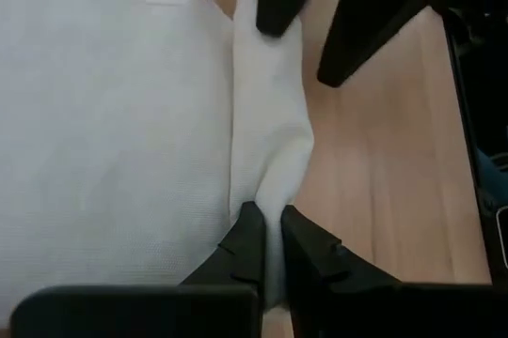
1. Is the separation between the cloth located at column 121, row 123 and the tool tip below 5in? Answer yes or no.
Yes
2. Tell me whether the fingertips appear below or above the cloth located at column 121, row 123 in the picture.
Below
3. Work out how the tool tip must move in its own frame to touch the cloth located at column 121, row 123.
2.0in to the left, 1.4in up, 0.3in forward
